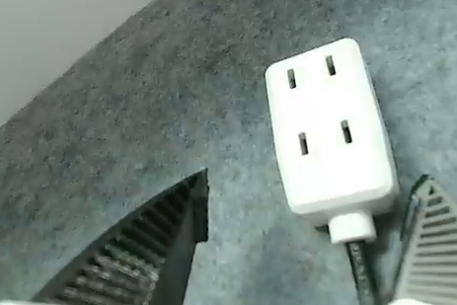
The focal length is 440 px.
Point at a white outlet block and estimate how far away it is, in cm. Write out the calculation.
Pixel: (332, 129)
Endpoints: (308, 50), (355, 241)
Span in the image = sqrt((355 - 308)^2 + (241 - 50)^2) = 197 px
True span ≈ 5.3 cm
Distance = focal length * true span / span in the image = 440 * 5.3 / 197 = 11.8 cm
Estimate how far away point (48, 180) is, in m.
0.183
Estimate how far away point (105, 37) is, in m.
0.224
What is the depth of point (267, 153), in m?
0.143
